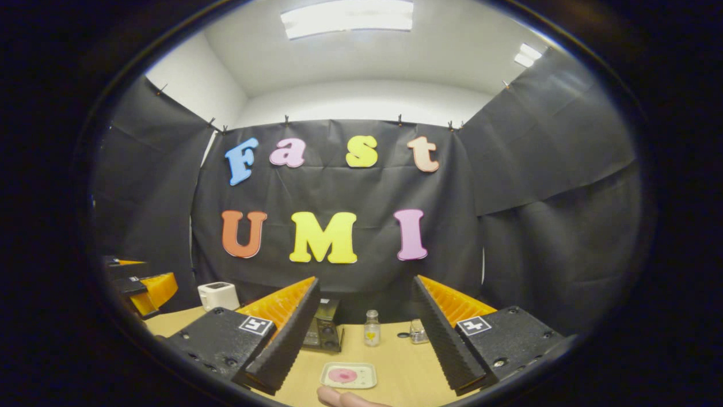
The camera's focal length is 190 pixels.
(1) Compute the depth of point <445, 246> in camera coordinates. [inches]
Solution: 37.0
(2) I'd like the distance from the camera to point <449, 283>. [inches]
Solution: 34.0
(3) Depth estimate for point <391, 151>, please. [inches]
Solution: 44.6
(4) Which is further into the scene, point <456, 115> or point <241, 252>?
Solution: point <456, 115>
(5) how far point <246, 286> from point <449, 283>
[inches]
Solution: 44.9
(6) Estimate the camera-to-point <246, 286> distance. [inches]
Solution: 31.1
